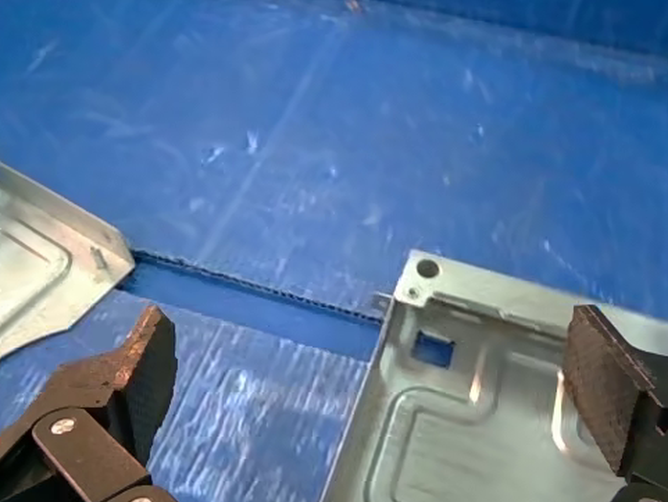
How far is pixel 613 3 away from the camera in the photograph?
0.324 metres

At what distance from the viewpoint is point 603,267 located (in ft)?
0.806

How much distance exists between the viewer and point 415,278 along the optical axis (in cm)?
21.1

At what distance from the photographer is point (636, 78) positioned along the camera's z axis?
0.324 meters

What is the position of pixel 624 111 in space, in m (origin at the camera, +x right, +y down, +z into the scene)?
(0.145, -0.069, 0.307)

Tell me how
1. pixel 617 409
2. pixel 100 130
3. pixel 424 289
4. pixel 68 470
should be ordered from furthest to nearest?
pixel 100 130
pixel 424 289
pixel 617 409
pixel 68 470

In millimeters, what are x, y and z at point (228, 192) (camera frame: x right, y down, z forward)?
(-46, -25, 265)

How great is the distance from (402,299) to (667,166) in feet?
0.533

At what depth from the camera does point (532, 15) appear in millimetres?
340

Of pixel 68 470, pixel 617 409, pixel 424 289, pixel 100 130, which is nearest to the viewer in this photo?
pixel 68 470

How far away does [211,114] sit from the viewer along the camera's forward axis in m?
0.295

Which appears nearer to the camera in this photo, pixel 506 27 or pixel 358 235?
pixel 358 235

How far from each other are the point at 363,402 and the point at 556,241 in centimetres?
11.3

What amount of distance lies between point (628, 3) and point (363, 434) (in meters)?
0.268

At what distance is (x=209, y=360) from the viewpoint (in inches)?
8.43

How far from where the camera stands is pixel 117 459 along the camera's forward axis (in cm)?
8.9

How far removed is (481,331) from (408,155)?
0.326 ft

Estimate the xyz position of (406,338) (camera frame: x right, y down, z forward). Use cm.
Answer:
(2.6, 3.2, 21.6)

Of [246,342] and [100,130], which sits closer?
[246,342]

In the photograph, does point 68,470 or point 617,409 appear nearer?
point 68,470

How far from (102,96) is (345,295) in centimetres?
16.7

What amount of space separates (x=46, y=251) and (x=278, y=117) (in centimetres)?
12.2

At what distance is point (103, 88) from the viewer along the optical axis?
307mm
